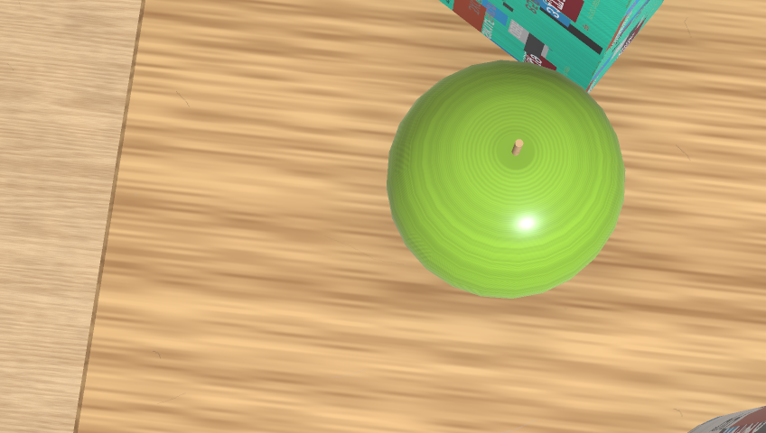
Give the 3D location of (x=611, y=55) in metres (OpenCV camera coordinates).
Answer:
(0.080, -0.056, 0.459)

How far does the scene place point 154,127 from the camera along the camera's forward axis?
0.485m

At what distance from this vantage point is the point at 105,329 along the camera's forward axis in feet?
1.539

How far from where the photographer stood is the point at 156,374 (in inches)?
18.34

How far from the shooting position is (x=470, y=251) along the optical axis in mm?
414

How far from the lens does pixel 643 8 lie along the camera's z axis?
0.437 meters

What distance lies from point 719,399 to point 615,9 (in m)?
0.154

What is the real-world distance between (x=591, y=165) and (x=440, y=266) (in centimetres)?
5.9

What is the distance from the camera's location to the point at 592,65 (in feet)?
1.453

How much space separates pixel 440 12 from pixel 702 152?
11.1 cm

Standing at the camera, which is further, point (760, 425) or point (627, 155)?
point (627, 155)

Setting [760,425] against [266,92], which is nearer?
[760,425]

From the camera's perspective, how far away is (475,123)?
1.348ft

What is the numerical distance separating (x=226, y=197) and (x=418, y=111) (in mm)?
90

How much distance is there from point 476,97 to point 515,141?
0.020 meters

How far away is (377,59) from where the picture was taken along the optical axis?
0.490 metres

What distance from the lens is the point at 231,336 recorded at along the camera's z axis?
469mm

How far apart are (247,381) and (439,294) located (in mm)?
75

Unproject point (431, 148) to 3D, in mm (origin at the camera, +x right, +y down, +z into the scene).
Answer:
(15, -22, 415)

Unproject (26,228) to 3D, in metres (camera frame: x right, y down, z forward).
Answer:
(-0.349, 0.012, 1.282)
